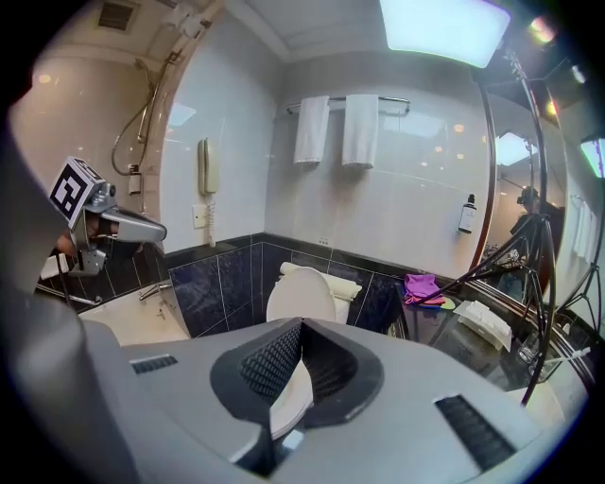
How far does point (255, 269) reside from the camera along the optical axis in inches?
36.54

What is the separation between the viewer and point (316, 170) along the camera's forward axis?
0.682 m

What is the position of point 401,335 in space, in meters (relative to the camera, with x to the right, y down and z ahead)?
(0.335, 0.307, 0.390)

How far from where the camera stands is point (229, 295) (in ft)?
2.463

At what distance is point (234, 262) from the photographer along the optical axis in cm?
74.8

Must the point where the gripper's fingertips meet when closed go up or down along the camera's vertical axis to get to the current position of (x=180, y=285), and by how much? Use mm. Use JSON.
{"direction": "down", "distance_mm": 110}

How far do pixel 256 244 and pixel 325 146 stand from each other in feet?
2.265

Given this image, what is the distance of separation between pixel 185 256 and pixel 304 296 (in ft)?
1.759

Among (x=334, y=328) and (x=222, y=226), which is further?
(x=222, y=226)

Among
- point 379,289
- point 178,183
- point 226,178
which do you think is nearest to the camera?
point 178,183

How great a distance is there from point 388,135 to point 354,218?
427 mm

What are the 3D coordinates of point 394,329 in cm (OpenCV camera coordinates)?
(35.4, 32.6, 45.8)

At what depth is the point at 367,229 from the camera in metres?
0.643

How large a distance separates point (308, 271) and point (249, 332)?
542mm

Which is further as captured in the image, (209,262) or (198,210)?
(209,262)

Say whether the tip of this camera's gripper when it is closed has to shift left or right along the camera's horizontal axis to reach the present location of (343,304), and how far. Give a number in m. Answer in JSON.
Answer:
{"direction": "right", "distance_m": 0.197}

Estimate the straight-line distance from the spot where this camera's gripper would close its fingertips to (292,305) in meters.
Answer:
0.588

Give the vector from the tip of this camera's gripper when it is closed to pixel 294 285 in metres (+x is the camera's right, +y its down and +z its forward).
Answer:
(-0.037, 0.126, 0.536)

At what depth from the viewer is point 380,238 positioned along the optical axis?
62.6 cm

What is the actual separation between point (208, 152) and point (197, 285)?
0.561m

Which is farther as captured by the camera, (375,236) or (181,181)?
(375,236)

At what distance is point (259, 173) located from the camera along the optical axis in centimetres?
75.1

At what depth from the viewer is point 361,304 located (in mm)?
731

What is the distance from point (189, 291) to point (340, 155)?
94.3 centimetres

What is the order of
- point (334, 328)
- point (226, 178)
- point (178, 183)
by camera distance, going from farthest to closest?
point (226, 178)
point (178, 183)
point (334, 328)

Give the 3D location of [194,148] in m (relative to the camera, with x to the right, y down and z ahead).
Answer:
(-0.416, -0.369, 0.402)

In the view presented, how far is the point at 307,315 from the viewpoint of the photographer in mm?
614
